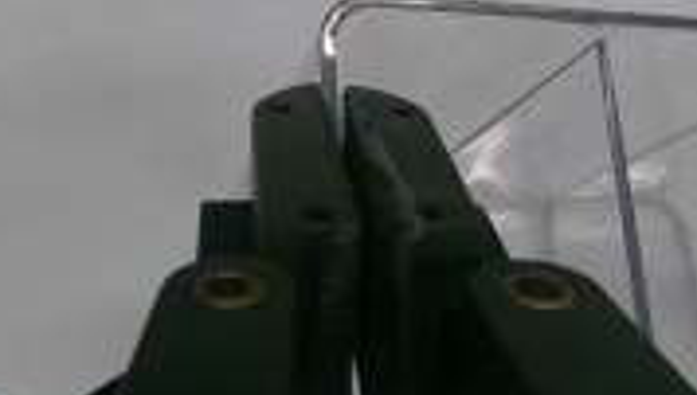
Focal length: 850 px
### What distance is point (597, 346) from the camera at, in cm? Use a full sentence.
The depth of point (597, 346) is 7.1 cm.

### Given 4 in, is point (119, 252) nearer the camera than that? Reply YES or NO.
NO

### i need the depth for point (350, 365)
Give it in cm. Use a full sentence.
Seen from the camera, point (350, 365) lies at a depth of 8.6 cm.

